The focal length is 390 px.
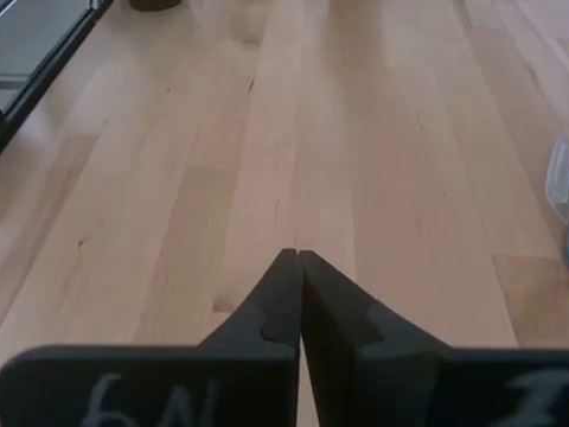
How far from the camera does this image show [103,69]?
1.462 ft

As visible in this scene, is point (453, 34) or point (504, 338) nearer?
point (504, 338)

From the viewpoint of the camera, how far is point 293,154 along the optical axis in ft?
1.14

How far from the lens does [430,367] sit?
0.04 m

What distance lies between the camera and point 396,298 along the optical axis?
26.2cm

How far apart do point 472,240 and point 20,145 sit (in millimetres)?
414

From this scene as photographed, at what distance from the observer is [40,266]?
0.28 m

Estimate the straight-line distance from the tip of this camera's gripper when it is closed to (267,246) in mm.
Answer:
179

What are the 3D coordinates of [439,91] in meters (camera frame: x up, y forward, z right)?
(0.124, 0.400, 0.157)

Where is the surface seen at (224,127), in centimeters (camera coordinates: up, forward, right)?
(8.4, 37.3, -5.9)

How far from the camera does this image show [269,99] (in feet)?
1.31

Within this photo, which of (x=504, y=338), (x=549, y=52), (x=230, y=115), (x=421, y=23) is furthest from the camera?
(x=421, y=23)

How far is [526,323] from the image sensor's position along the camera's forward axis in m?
0.25

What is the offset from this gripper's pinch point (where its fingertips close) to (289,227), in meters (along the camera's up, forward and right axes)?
(0.008, 0.189, -0.001)

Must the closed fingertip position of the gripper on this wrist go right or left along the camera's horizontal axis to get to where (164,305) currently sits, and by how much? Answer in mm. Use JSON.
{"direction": "left", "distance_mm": 87}

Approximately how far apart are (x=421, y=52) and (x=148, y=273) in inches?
15.08

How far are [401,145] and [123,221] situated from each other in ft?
0.82

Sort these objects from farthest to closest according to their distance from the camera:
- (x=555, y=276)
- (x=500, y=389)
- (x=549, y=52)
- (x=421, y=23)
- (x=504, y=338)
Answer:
(x=421, y=23) → (x=549, y=52) → (x=555, y=276) → (x=504, y=338) → (x=500, y=389)

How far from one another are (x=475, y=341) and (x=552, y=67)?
339 mm

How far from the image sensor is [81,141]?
363 millimetres

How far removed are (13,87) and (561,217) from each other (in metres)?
0.54

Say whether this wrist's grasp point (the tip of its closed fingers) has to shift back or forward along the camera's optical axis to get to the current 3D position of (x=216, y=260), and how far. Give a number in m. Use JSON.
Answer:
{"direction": "forward", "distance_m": 0.171}

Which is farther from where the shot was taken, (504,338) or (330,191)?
(330,191)

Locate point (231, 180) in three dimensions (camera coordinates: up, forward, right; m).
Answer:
(0.028, 0.329, -0.046)

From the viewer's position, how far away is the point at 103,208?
31.2 cm

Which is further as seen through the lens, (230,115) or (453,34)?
(453,34)

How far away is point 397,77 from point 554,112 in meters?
0.15
